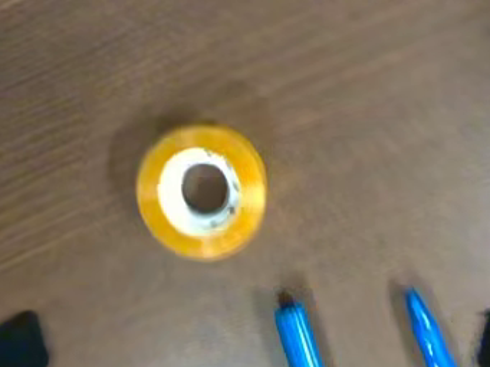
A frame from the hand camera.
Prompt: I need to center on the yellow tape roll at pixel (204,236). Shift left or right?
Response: Left, as far as I can tell.

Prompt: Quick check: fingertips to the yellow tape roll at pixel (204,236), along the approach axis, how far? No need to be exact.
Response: 9 cm ahead.

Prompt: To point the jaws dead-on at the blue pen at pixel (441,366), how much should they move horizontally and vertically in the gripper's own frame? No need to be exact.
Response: You'd move 8 cm right and 10 cm down.

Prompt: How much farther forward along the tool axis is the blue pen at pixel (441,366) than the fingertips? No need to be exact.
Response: 8 cm more.

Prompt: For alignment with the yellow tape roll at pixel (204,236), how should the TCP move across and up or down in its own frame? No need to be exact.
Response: It's 3 cm left and 4 cm down.

